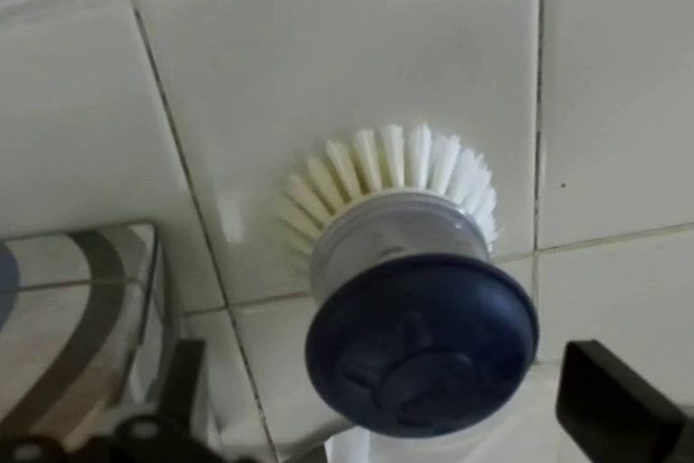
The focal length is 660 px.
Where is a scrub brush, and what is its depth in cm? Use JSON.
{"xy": [417, 161], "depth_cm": 20.8}
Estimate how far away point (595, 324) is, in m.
0.250
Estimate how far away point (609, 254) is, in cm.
23.1
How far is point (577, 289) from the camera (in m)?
0.240
